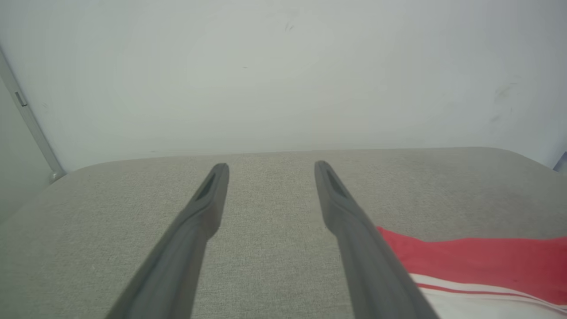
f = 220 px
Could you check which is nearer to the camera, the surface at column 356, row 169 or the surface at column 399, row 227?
The surface at column 399, row 227.
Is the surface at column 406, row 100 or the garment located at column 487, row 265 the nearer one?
The garment located at column 487, row 265.
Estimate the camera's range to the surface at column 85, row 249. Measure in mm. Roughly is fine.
254mm.
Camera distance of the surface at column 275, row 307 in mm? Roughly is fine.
207mm.
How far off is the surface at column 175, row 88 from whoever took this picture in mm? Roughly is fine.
556mm.
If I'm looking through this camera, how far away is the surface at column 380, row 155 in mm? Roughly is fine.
488mm.
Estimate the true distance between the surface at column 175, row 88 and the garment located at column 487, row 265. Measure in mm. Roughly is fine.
673mm.
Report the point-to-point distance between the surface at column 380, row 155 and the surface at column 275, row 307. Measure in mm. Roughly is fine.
388mm.
